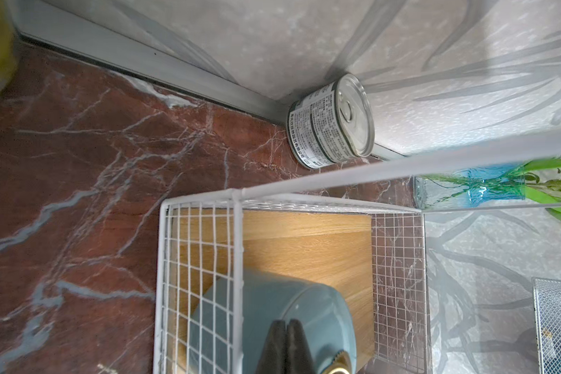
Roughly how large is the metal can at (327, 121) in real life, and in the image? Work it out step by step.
True size ≈ 9.2 cm
Edges: (287, 132), (370, 111)
Apparent size = √((370 - 287)² + (132 - 111)²) = 86 px
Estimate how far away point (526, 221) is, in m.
0.582
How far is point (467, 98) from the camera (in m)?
0.300
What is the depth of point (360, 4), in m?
0.150
